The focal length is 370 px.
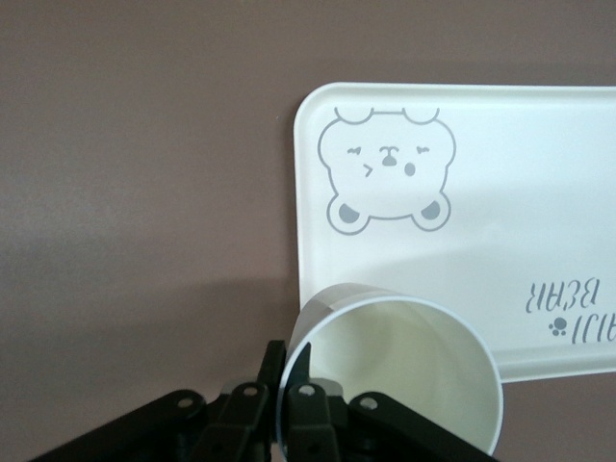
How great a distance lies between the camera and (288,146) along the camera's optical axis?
0.861 ft

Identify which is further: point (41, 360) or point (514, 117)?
point (514, 117)

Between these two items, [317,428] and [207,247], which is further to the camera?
[207,247]

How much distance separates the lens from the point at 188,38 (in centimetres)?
25.0

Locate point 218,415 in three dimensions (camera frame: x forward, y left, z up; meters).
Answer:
(0.111, 0.028, -0.054)

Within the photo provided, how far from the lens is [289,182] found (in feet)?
0.865

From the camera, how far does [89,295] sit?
0.249 metres

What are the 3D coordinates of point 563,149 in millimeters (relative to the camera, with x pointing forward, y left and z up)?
(289, -197, 67)

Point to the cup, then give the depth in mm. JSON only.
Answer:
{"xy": [390, 371], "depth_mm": 199}

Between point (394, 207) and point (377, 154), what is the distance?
1.58 inches

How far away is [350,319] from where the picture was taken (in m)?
0.204

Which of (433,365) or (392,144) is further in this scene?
(392,144)

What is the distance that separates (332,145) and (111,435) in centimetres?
21.4

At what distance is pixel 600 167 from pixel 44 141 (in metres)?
0.407

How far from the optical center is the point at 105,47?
24.3cm

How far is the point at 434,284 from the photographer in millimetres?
280

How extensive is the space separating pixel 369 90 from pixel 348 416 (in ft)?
0.713

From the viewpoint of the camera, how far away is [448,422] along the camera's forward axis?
16.3 cm
